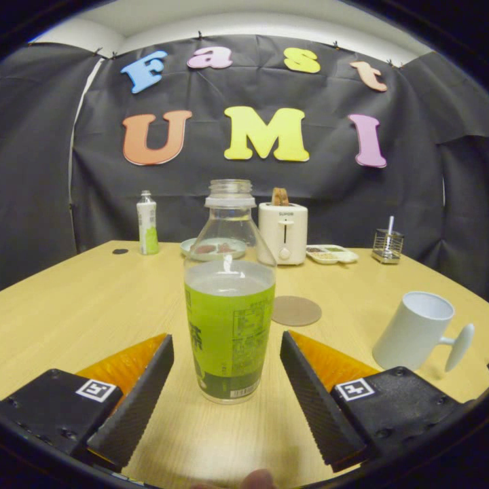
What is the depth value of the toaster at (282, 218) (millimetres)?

~501 millimetres

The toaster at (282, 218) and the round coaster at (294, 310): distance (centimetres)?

~26.6 centimetres

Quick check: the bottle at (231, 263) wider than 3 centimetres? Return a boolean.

true

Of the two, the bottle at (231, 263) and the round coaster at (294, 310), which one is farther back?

the round coaster

